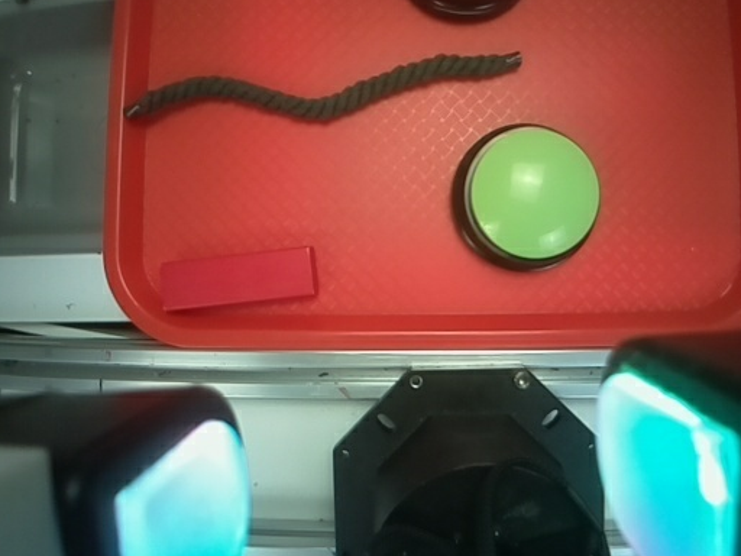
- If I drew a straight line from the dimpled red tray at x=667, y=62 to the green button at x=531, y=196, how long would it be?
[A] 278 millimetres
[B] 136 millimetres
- B
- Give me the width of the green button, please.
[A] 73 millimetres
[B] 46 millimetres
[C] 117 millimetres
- A
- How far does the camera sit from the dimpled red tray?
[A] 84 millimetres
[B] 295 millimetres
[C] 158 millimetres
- B
